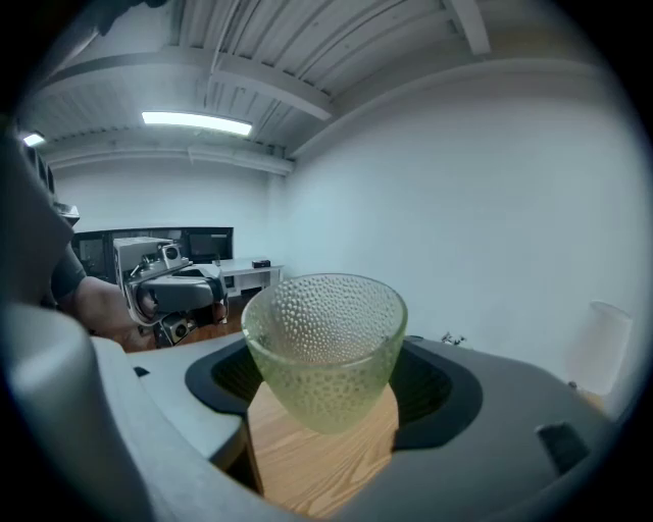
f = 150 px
Operator: What distance is the surface at (232, 201) from the camera at? (Unit: metres)
Robot: 2.39
Operator: The surface at (398, 266) closer than the surface at (348, 233)? Write 1 for yes and 0 for no.
Robot: 1
Operator: distance from camera to the surface at (353, 176)? (Unit: metres)
Robot: 1.41
